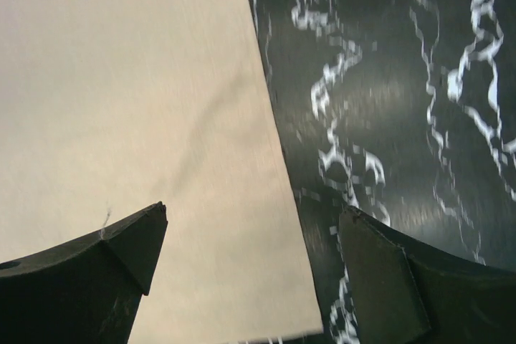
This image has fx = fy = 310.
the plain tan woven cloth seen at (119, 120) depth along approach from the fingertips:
16 centimeters
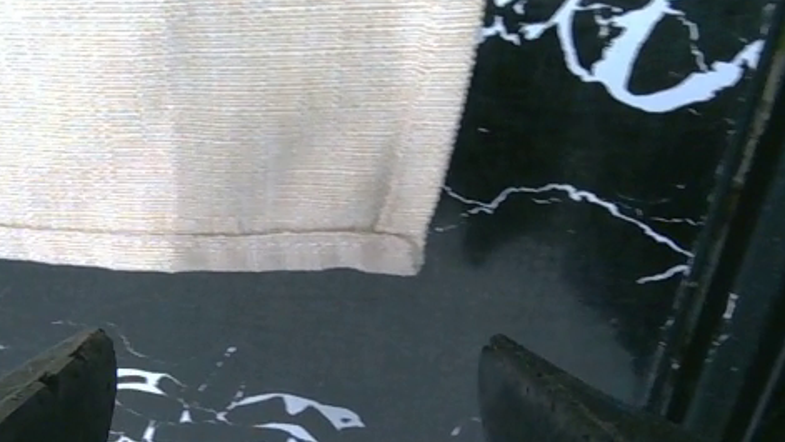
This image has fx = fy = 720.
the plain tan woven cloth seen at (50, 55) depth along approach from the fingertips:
5 centimeters
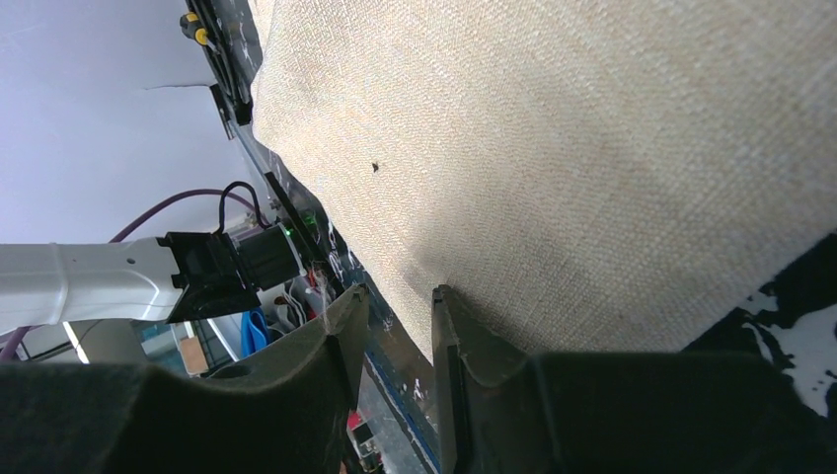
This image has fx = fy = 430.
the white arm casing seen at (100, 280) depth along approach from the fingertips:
12 centimeters
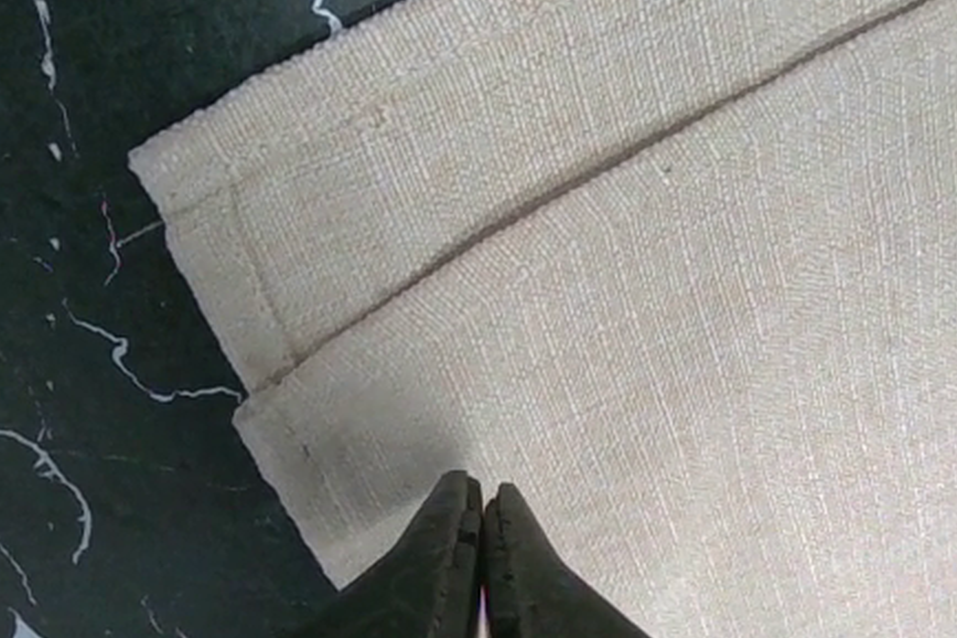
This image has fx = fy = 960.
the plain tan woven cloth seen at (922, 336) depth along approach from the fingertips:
4 centimeters
